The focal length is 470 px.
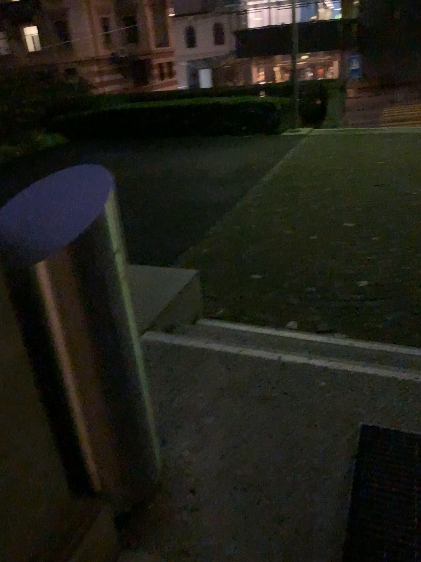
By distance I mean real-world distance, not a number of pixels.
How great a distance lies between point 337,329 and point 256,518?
5.89ft

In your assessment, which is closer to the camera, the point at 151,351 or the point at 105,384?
the point at 105,384

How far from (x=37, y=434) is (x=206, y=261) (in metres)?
3.26

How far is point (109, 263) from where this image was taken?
1.20 metres

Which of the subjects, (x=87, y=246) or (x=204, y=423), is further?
(x=204, y=423)

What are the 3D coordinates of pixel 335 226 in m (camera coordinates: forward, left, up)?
(4.84, -1.30, 0.50)

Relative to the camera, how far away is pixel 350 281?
372 cm

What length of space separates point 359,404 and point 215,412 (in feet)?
1.90

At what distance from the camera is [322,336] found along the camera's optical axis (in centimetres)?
276

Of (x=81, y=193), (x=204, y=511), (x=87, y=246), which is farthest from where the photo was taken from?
(x=204, y=511)

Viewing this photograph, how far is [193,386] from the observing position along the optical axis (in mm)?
2055

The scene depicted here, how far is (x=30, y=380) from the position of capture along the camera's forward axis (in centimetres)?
109

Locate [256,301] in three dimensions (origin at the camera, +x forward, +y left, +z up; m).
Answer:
(3.53, -0.36, -0.20)

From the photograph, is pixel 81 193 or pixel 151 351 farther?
pixel 151 351

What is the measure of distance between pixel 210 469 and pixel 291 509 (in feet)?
1.02

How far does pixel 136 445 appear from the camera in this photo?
1444mm

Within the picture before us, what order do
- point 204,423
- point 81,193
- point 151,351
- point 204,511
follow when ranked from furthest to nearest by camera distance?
point 151,351
point 204,423
point 204,511
point 81,193

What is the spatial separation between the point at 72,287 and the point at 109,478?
0.62m

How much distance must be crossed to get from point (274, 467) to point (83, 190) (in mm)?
1113

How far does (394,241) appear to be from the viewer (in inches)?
173

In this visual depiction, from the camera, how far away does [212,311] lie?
3.37m

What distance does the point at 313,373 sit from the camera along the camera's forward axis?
6.76 ft

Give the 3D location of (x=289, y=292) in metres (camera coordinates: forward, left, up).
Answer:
(3.63, -0.62, -0.13)
